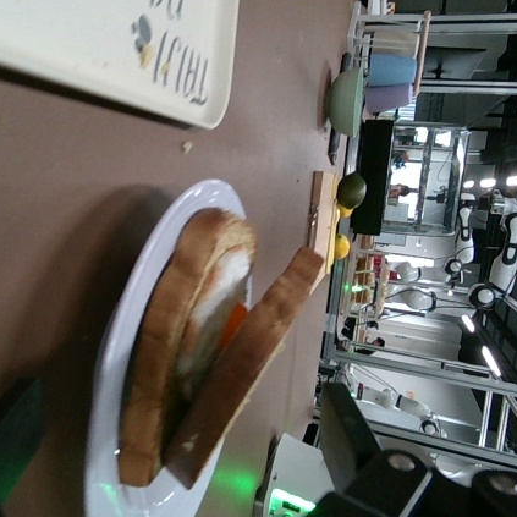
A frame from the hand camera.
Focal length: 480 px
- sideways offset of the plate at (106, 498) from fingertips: Left: 3.4cm
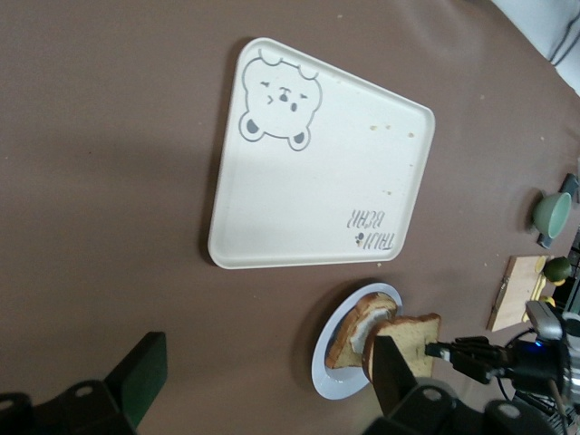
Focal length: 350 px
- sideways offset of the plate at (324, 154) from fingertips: Right: 5.3cm
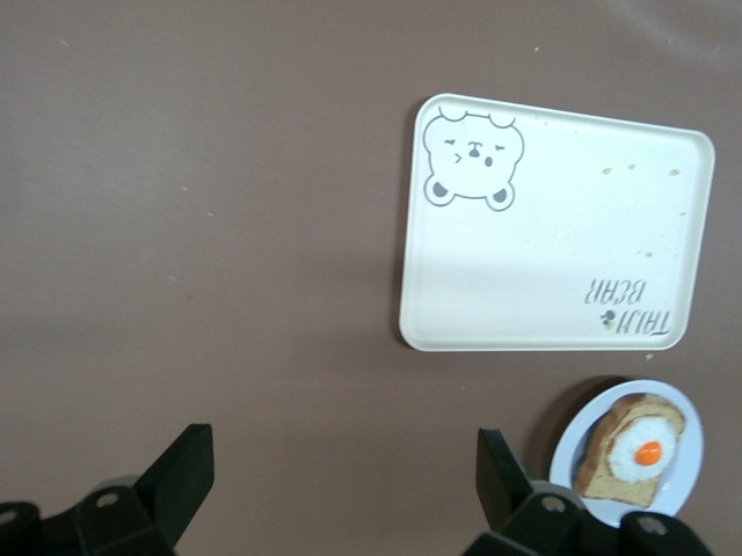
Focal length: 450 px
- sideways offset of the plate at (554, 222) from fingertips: Right: 21.3cm
